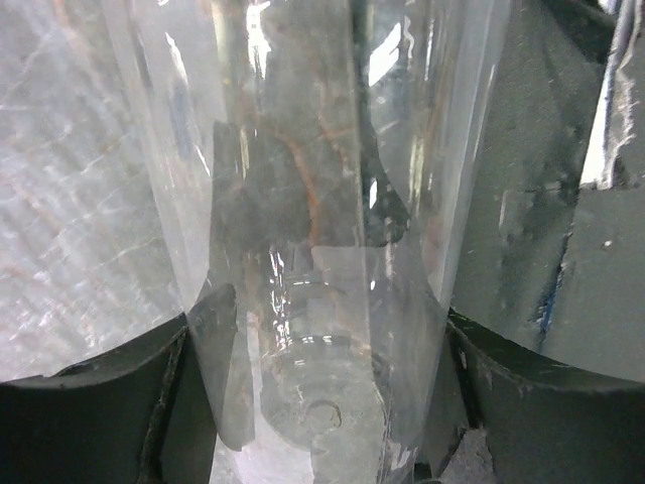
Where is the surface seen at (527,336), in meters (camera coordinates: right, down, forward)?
(0.079, 0.036, 0.155)

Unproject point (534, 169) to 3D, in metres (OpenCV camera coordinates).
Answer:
(0.063, -0.023, 0.121)

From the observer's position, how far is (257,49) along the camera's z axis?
112mm

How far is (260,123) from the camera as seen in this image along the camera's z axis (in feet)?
0.404

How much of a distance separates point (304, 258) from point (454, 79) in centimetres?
7.6

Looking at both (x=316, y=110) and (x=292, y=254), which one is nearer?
(x=316, y=110)

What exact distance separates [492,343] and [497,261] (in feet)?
0.192

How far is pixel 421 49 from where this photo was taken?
0.361 feet

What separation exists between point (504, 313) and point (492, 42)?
0.313 ft

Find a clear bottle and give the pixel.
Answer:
(323, 202)

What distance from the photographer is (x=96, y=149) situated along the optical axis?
0.135 metres

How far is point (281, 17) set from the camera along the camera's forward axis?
0.352ft

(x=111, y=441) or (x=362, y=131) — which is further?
(x=362, y=131)

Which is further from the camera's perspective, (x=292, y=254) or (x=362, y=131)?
(x=292, y=254)

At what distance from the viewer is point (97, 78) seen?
122 millimetres

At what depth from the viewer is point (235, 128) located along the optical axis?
0.125 meters

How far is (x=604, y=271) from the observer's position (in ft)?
0.445

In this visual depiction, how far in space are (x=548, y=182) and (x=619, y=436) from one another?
0.305 feet
